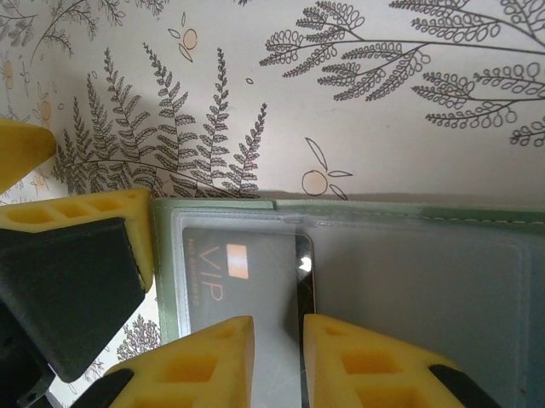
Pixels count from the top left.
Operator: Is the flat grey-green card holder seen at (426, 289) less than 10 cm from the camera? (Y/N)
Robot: Y.
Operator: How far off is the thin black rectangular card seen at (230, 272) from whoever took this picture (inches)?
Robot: The thin black rectangular card seen at (230, 272) sits about 4.6 in away.
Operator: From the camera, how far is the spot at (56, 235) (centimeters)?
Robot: It's 9.1 cm away.
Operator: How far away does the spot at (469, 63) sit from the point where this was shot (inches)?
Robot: Close to 3.0 in.
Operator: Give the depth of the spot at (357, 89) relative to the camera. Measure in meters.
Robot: Looks like 0.090 m.
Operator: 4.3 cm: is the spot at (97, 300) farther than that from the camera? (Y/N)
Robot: Y.
